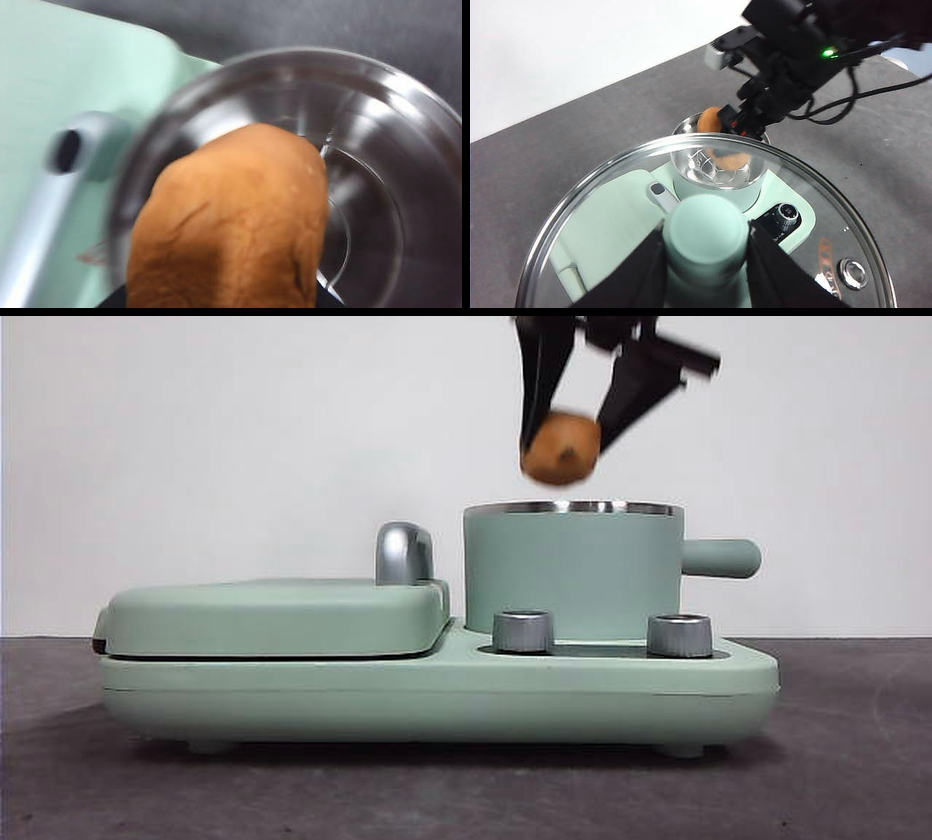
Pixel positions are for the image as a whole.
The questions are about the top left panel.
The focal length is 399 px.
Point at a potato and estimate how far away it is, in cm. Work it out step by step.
Position in the image: (225, 267)
Endpoints: (128, 263), (319, 263)
Span in pixels = 319 - 128 = 191 px
True span ≈ 4.2 cm
Distance = focal length * true span / span in pixels = 399 * 4.2 / 191 = 8.8 cm
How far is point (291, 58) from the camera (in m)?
0.158
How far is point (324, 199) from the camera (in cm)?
9.1
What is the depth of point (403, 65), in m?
0.287
